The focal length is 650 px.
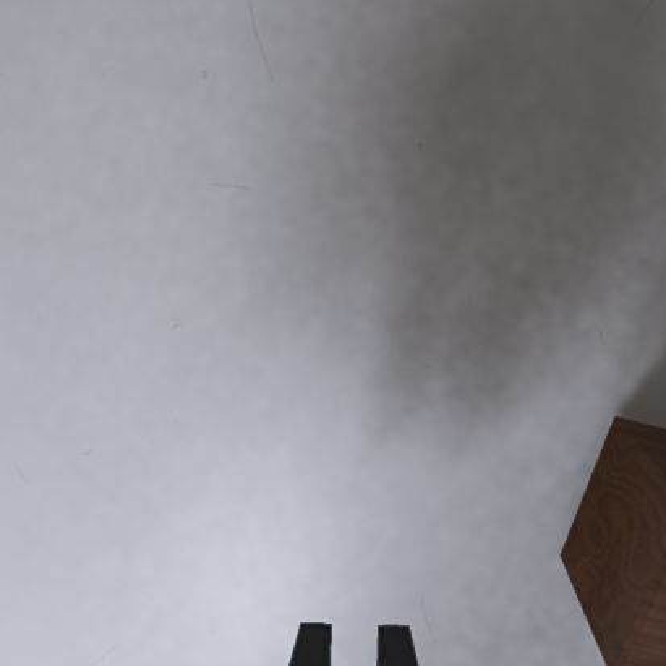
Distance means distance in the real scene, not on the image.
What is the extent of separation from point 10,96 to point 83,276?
46 millimetres

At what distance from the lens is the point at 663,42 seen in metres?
0.146

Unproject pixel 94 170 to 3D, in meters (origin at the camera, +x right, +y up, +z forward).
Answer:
(-0.059, 0.040, 0.164)

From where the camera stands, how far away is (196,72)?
15.6 cm

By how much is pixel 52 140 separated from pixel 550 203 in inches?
4.83

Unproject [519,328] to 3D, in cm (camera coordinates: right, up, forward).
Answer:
(4.8, 0.1, 16.6)

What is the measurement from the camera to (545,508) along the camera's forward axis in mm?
179

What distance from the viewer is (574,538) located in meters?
0.174

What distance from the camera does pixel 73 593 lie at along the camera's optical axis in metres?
0.199

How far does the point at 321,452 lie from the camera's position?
180 millimetres

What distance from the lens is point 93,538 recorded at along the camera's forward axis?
0.193m

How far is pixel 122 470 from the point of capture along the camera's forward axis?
0.186 meters

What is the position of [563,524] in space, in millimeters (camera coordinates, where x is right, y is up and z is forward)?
(64, -53, 179)

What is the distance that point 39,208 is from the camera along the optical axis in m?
0.168

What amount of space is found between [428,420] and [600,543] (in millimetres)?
52

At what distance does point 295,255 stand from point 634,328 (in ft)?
0.288
